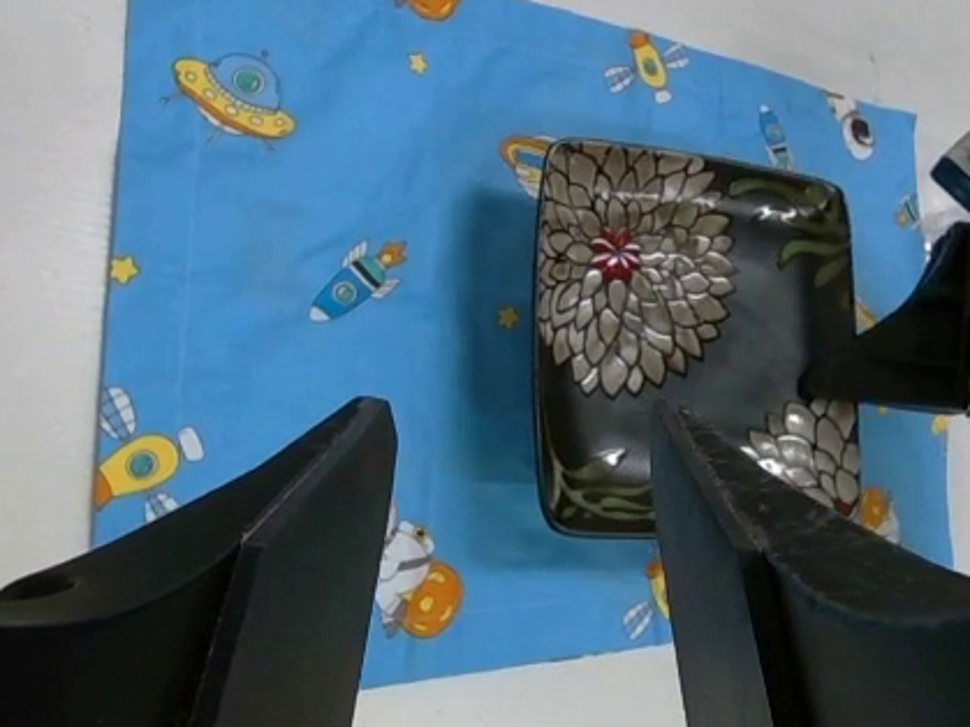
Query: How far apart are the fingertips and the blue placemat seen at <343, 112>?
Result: 329mm
